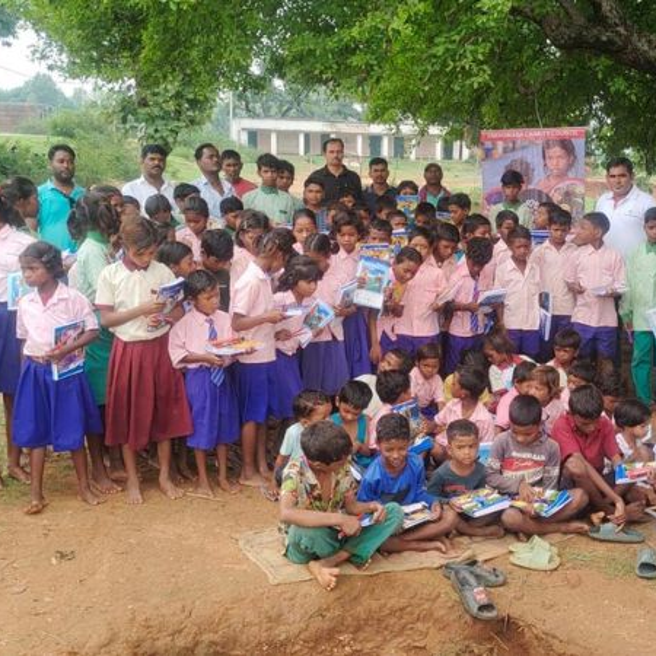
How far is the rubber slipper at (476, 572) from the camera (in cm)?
447.9
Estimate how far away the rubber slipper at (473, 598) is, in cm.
422.7
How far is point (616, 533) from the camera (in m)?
4.926
